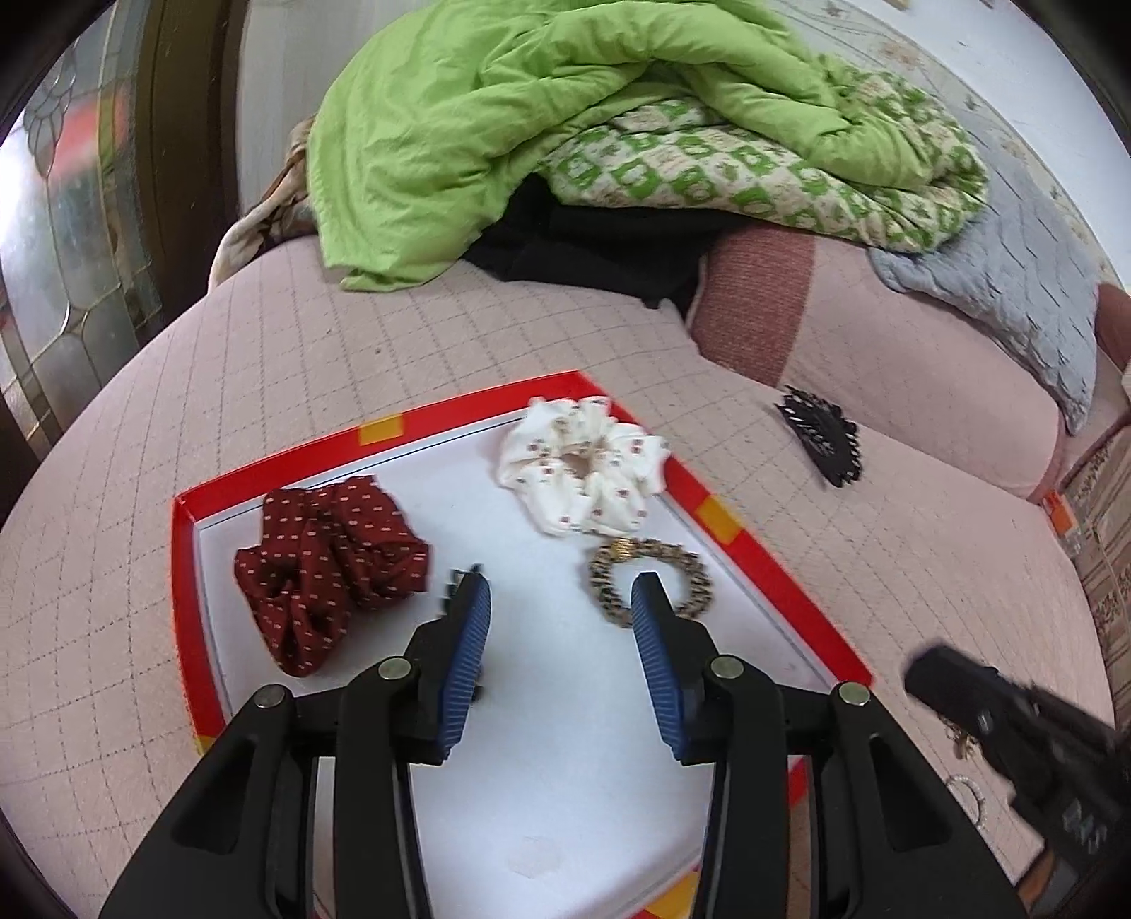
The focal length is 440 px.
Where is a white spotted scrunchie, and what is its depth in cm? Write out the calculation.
Position in the image: (583, 470)
Edge pixels: (518, 424), (647, 515)
Size in pixels = √((647 − 518)² + (515 − 424)²) = 158 px
Actual size ≈ 8.0 cm
Depth = focal length × actual size / size in pixels = 440 × 8.0 / 158 = 22.3 cm
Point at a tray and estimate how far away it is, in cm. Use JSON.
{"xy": [563, 809], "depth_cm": 13.3}
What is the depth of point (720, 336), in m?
0.44
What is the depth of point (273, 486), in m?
0.20
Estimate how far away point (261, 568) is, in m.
0.15
